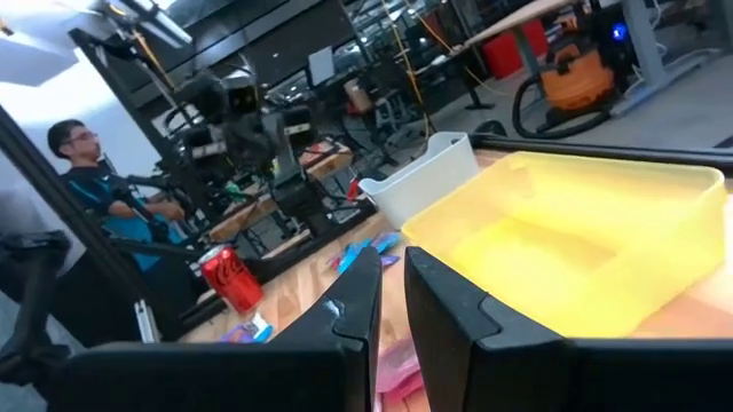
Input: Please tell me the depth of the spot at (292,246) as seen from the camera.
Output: approximately 79.2 centimeters
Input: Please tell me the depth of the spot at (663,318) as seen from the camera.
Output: approximately 25.8 centimeters
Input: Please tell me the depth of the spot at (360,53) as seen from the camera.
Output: approximately 444.3 centimeters
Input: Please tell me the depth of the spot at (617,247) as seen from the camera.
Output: approximately 33.6 centimeters
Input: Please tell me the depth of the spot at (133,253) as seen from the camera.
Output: approximately 70.5 centimeters
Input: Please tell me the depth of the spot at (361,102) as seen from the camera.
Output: approximately 442.9 centimeters
